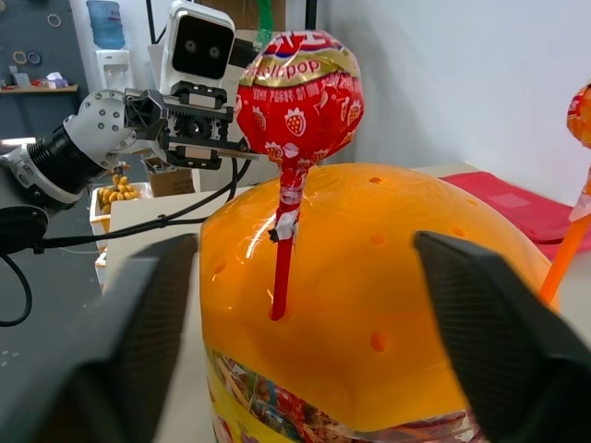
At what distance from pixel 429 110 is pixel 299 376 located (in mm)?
969

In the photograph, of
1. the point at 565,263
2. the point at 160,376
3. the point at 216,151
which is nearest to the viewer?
the point at 160,376

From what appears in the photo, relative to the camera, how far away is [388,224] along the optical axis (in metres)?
0.12

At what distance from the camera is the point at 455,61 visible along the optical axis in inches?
33.19

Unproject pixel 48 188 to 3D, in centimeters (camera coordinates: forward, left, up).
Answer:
(30.7, 20.5, 2.7)

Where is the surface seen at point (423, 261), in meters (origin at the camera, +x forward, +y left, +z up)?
(0.093, -0.034, -0.011)

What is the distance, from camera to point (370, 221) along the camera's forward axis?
0.412 feet

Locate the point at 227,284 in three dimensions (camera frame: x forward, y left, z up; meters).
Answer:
(0.126, 0.022, -0.022)

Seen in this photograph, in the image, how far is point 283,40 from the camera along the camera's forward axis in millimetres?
80

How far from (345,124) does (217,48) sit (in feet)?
0.68

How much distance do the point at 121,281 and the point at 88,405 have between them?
0.88 inches

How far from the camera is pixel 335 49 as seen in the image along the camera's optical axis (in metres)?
0.08

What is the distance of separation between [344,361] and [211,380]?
0.227ft

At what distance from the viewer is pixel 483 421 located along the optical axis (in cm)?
6.9

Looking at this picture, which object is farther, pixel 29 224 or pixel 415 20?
pixel 415 20

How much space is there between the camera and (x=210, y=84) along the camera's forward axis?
264 mm

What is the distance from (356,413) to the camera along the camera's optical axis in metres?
0.10

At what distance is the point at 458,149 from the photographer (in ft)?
2.88

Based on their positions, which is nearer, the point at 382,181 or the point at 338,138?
the point at 338,138

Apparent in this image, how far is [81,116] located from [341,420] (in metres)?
0.30

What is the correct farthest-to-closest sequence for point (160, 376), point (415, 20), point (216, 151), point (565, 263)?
1. point (415, 20)
2. point (216, 151)
3. point (565, 263)
4. point (160, 376)

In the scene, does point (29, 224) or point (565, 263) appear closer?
point (565, 263)

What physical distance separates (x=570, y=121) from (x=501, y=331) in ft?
0.26
